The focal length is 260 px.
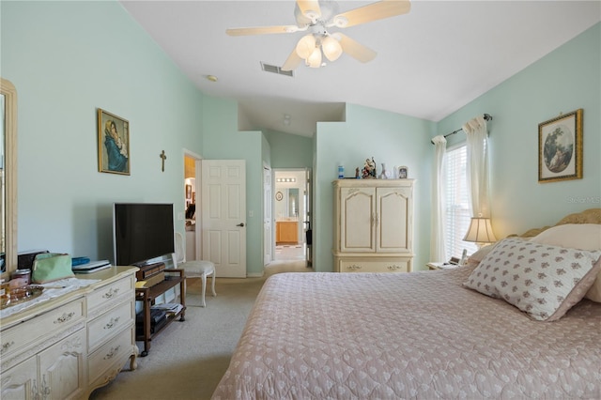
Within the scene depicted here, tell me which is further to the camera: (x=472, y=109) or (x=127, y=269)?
(x=472, y=109)

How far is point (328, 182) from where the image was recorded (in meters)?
4.08

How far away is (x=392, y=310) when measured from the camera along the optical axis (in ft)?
4.75

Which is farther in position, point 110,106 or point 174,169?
point 174,169

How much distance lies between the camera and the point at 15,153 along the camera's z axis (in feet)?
4.95

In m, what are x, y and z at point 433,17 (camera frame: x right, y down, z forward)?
(1.00, -1.37, 1.99)

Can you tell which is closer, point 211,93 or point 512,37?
point 512,37

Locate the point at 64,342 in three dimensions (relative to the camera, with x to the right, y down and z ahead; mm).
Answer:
(-1214, 732, 1361)

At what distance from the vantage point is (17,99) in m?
1.57

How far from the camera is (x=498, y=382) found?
36.7 inches

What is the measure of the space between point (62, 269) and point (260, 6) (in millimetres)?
2389

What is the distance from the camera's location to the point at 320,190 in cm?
409

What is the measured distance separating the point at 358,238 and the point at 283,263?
2.56 meters

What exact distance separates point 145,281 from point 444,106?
402 cm

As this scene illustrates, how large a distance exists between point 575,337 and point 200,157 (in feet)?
14.8

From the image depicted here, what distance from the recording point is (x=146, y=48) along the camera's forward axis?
9.60 feet

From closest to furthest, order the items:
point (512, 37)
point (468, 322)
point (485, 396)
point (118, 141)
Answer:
point (485, 396)
point (468, 322)
point (512, 37)
point (118, 141)

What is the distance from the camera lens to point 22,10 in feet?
5.28

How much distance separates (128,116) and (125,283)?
1663 mm

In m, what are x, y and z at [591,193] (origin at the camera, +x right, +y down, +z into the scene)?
(2.05, -0.04, 1.86)

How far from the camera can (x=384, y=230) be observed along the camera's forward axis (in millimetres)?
3516

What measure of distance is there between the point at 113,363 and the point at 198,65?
3350mm

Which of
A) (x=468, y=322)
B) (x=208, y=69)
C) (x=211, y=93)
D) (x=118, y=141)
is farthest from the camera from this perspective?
(x=211, y=93)
